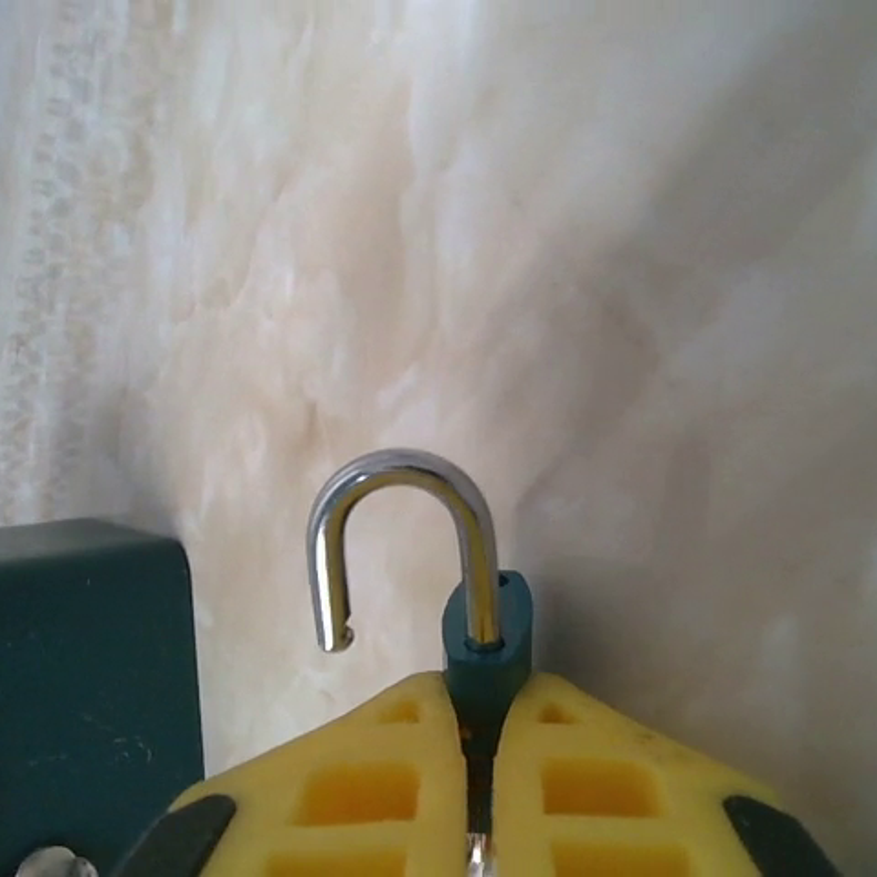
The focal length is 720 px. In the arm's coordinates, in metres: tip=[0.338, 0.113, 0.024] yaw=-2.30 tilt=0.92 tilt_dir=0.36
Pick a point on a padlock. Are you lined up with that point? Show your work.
Padlock: pixel (488, 631)
Spot straight below the gripper: (566, 685)
Offset right in the picture ≈ 0.004 m
Offset up in the picture ≈ 0.013 m
Picture right, in the arm's axes = (cos(yaw), sin(yaw)) = (cos(-2.30), sin(-2.30)) = (-0.666, -0.746)
Picture up, in the arm's axes = (-sin(yaw), cos(yaw)) = (0.746, -0.666)
Move = offset right × picture right + offset up × picture up = 0.004 × (-0.666, -0.746) + 0.013 × (0.746, -0.666) = (0.007, -0.012) m
Target = tip + move = (0.338, 0.113) + (0.007, -0.012) = (0.345, 0.101) m
Distance to move = √(0.007² + (-0.012)²) = 0.014 m
Lined up (within 0.02 m)? 0.014 < 0.02, so yes
